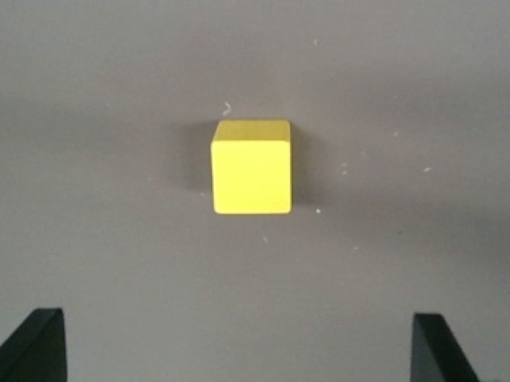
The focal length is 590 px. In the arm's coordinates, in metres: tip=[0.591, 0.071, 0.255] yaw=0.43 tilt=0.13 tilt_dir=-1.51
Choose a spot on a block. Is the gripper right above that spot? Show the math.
Block: at (252, 167)
Going straight down, the gripper lands at: (281, 110)
Gap right in the image: about -0.017 m
Gap up in the image: about -0.025 m
Image right, in the arm's axes = (cos(yaw), sin(yaw)) = (cos(0.43), sin(0.43)) = (0.909, 0.417)
Image up, in the arm's axes = (-sin(yaw), cos(yaw)) = (-0.417, 0.909)
Move = gap right * image right + gap up * image up = -0.017 * (0.909, 0.417) + (-0.025) * (-0.417, 0.909) = (-0.005, -0.030) m
New position = tip + move = (0.591, 0.071) + (-0.005, -0.030) = (0.586, 0.041) m
Distance to move = sqrt((-0.005)^2 + (-0.030)^2) = 0.030 m
Lined up (within 0.02 m)? 0.030 >= 0.02, so no
